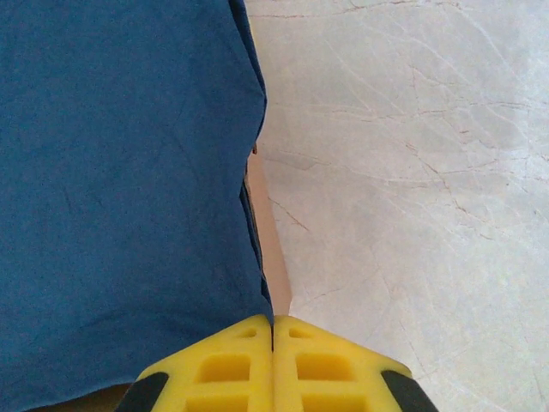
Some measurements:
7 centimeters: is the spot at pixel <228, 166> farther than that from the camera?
yes

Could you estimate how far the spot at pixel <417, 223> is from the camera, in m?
about 0.135 meters

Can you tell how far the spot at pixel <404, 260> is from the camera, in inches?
about 5.4 inches

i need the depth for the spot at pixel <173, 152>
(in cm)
about 13.7 centimeters

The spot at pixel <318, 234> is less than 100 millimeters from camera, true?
no

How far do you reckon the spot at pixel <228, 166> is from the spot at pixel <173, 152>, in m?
about 0.024 meters

